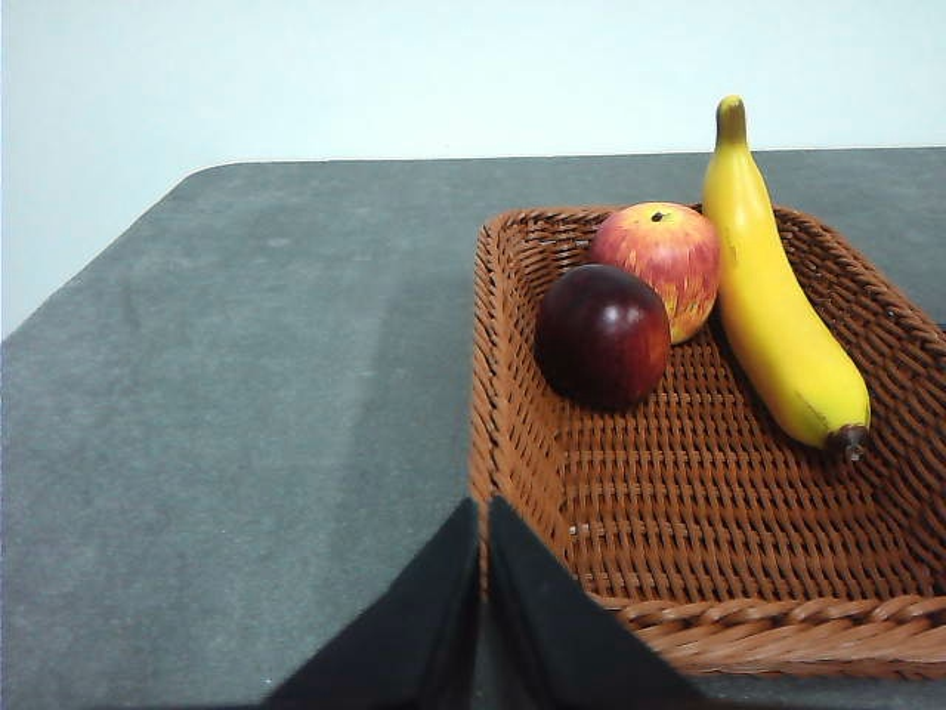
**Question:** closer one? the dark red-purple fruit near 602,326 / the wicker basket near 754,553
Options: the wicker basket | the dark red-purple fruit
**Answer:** the wicker basket

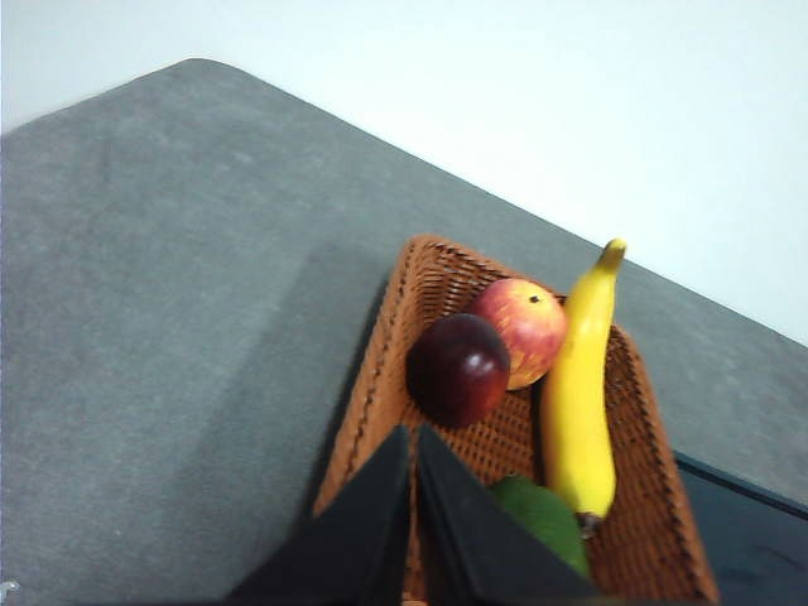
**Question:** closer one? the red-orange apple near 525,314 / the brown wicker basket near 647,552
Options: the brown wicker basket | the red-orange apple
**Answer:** the brown wicker basket

